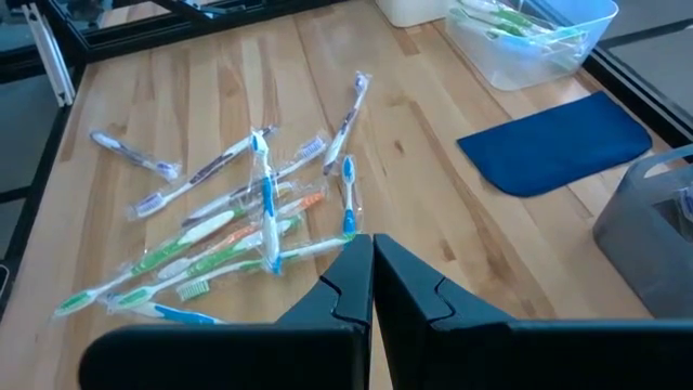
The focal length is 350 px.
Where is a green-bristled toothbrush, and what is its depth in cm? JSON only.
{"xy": [141, 296], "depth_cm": 32.5}
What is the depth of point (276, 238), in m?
0.342
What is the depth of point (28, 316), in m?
0.345
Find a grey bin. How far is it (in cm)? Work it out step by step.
Location: (643, 231)
Endpoints: (643, 158), (643, 302)
Span in the image = 302 - 158 = 144 px
Physical span ≈ 11.9 cm
Distance = focal length × physical span / span in the image = 350 × 11.9 / 144 = 28.9 cm
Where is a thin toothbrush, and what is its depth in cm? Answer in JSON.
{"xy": [174, 247], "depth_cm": 35.2}
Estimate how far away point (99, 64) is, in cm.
60.7
